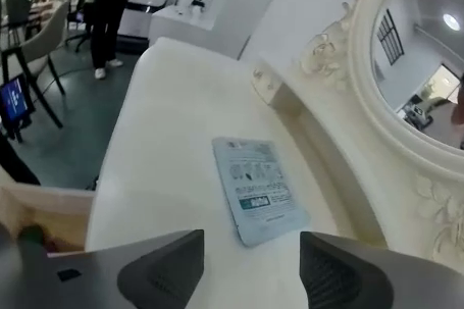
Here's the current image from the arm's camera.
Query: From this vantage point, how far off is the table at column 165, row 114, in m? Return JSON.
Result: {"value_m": 0.202}
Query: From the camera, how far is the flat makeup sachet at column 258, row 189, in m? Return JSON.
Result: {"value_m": 0.201}
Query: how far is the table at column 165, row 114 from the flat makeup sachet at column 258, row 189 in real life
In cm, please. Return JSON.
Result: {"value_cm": 16.9}
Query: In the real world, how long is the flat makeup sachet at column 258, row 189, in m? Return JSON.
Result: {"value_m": 0.152}
